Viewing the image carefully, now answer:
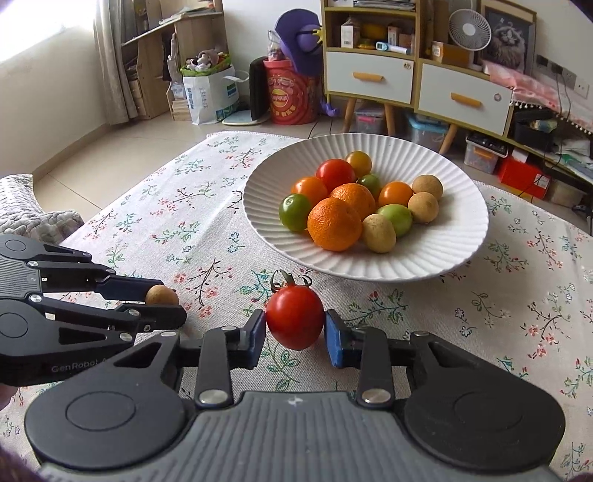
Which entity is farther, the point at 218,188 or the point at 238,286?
the point at 218,188

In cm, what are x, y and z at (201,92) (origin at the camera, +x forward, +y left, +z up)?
(124.8, 49.8, 85.7)

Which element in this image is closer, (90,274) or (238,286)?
(90,274)

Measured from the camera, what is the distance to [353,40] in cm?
82.1

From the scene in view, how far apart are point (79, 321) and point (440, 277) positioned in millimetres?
238

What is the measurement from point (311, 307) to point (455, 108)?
1034 mm

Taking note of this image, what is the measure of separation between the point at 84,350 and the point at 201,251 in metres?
0.151

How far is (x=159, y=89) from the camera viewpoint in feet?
5.366

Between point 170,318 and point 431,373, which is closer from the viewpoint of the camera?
point 431,373

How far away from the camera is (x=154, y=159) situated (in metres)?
1.180

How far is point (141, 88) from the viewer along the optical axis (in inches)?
60.02

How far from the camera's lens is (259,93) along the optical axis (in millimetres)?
1175

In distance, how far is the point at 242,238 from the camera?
239 mm

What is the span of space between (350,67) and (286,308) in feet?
3.557

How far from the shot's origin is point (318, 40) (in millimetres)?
907

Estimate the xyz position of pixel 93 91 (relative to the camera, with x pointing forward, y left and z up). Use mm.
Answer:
(1427, 1545, 1237)

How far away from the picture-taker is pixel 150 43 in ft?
4.450

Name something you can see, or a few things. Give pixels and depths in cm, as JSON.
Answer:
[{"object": "red tomato", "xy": [295, 321], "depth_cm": 12.8}, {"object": "brown fruit", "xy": [161, 296], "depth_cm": 17.2}, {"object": "white ribbed plate", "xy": [371, 267], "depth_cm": 16.6}]
